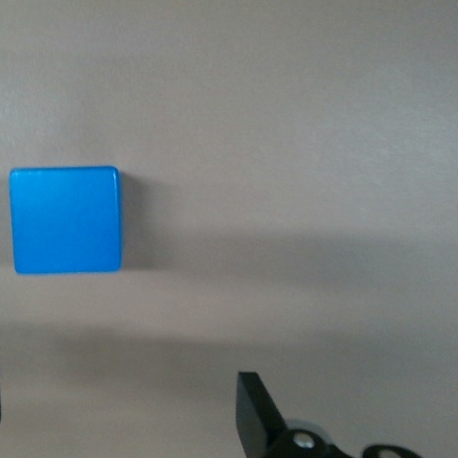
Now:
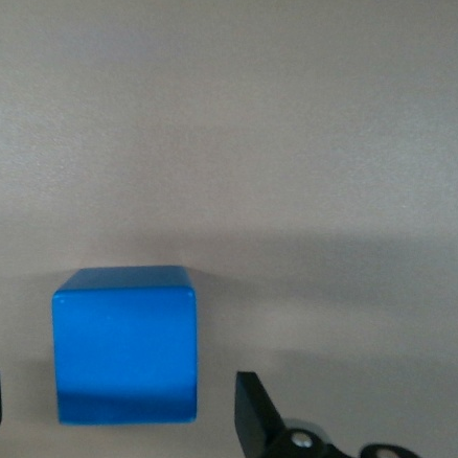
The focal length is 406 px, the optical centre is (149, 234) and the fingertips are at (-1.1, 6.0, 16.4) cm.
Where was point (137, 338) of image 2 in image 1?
[74, 206]
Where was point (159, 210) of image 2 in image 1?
[101, 124]
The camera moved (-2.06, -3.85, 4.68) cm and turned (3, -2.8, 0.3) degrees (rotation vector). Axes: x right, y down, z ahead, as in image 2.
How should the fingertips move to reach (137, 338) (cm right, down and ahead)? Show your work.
In image 1: (74, 206)
Lens distortion: small
With the camera's turn undone = (74, 206) rotated by (-3, 2.8, -0.3) degrees = (94, 228)
Shift in y = 228 - 338 = -110 px
Pixels from centre = 228 - 234 = -6 px
Depth = (focal length · move down - pixels from centre · move ahead) / shift = (406 · (-3.85) - (-6) · 4.68) / (-110) = (-1563.1 - (-28.08)) / (-110) = -1535.02 / (-110) = 14.0 cm
Right of the camera = (x - centre x) · depth / focal length = (137 - 149) · 14.0 / 406 = -0.4 cm
Down from the camera = (y - centre y) · depth / focal length = (338 - 234) · 14.0 / 406 = 3.6 cm
Offset = (right, down, depth) - fingertips = (-0.4, 3.6, 14.0) - (-1.1, 6.0, 16.4) = (0.7, -2.4, -2.4) cm
Between the fingers? no
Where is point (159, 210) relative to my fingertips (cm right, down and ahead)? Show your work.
In image 1: (101, 124)
Lens distortion: small
With the camera's turn undone = (101, 124) rotated by (-3, 2.8, -0.3) degrees = (121, 147)
Shift in y = 147 - 210 = -63 px
Pixels from centre = 147 - 234 = -87 px
Depth = (focal length · move down - pixels from centre · move ahead) / shift = (406 · (-3.85) - (-87) · 4.68) / (-63) = (-1563.1 - (-407.16)) / (-63) = -1155.94 / (-63) = 18.3 cm
Right of the camera = (x - centre x) · depth / focal length = (159 - 149) · 18.3 / 406 = 0.5 cm
Down from the camera = (y - centre y) · depth / focal length = (210 - 234) · 18.3 / 406 = -1.1 cm
Offset = (right, down, depth) - fingertips = (0.5, -1.1, 18.3) - (-1.1, 6.0, 16.4) = (1.6, -7.1, 1.9) cm
Between the fingers? no
